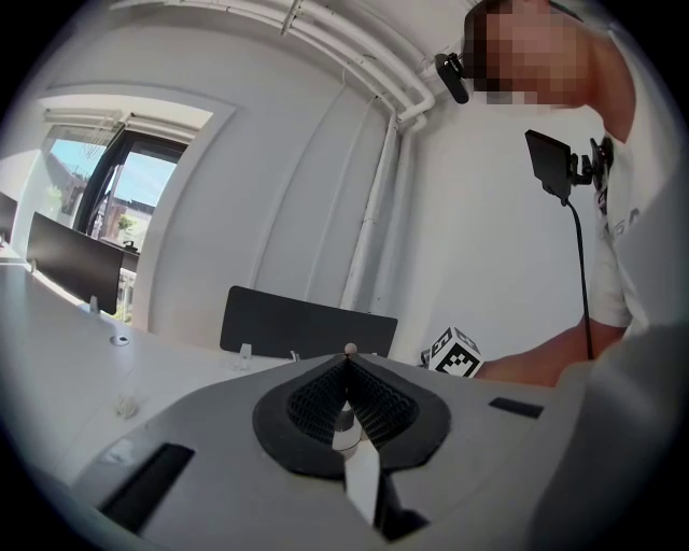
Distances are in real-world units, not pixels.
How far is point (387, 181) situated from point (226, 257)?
1.207 metres

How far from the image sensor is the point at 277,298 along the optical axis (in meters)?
0.555

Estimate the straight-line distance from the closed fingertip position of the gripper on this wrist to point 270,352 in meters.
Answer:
0.584

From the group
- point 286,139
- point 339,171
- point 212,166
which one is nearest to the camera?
point 212,166

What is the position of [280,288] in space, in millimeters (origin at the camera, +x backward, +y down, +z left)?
(-812, 70, 342)

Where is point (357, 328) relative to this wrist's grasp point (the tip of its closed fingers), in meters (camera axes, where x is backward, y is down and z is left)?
(-0.628, 0.197, -0.048)

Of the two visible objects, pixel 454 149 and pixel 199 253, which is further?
pixel 454 149

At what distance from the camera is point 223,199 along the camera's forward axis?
2.022 feet

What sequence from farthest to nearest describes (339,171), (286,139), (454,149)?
(454,149)
(339,171)
(286,139)

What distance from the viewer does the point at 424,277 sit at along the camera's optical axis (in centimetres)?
110.1

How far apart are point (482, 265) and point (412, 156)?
1306mm

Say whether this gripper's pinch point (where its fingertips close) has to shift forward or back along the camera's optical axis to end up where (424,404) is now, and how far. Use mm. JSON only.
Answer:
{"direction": "back", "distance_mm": 58}

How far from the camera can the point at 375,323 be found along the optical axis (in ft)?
2.584

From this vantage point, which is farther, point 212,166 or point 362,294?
point 362,294

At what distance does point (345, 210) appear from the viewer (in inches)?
38.91

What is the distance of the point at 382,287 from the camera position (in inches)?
41.60

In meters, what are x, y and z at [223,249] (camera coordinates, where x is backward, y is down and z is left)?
(-0.643, -0.122, 0.566)

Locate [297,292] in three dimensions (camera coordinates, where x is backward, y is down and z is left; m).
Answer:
(-0.864, 0.091, 0.264)

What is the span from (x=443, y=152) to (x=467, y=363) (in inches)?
68.64

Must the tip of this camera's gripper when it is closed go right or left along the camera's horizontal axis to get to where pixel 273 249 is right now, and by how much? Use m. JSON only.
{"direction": "left", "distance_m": 0.373}

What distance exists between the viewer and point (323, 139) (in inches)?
33.99

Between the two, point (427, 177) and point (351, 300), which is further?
point (427, 177)

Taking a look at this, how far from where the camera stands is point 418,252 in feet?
3.907

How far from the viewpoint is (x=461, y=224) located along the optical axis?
94.8 cm

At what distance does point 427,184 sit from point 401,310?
111.8 centimetres

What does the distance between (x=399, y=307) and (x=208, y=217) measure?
131.4 cm

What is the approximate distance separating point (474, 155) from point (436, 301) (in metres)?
1.198
